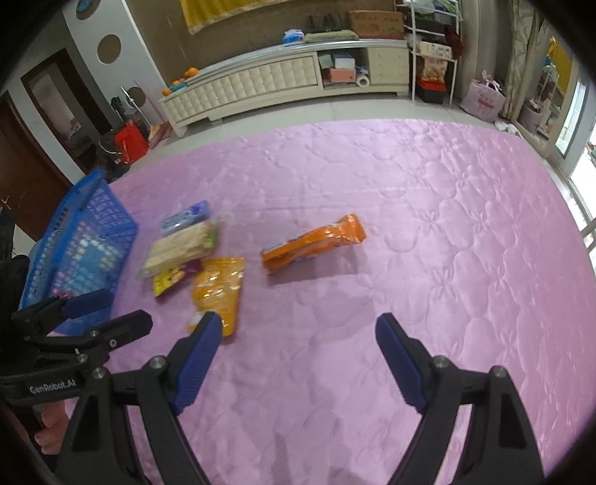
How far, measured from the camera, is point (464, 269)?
0.635ft

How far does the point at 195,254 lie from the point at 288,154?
207 mm

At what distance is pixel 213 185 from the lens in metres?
0.34

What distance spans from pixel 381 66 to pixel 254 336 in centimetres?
156.9

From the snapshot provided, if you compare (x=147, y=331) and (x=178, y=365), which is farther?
(x=147, y=331)

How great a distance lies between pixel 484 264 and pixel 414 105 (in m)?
1.42

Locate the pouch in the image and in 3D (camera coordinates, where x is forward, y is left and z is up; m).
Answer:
[219, 291], at (0.228, 0.083, -0.051)

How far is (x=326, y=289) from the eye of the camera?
218 mm

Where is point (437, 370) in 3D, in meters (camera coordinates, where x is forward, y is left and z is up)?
(0.063, -0.051, -0.046)

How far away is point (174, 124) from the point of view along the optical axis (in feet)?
4.63

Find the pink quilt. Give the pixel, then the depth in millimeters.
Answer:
(429, 223), 231 millimeters

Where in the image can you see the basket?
[87, 231]

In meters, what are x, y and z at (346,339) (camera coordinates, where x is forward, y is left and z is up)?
(0.188, -0.043, -0.085)

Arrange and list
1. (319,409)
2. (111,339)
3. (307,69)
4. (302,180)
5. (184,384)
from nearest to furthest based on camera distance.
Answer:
(184,384) < (111,339) < (319,409) < (302,180) < (307,69)

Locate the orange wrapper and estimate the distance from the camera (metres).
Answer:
(313, 244), 0.215 metres

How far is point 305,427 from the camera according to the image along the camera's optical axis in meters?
0.15

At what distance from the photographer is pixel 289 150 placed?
34.8cm

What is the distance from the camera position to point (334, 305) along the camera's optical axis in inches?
8.15

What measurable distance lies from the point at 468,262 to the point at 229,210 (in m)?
0.30

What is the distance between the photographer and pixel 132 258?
0.987ft
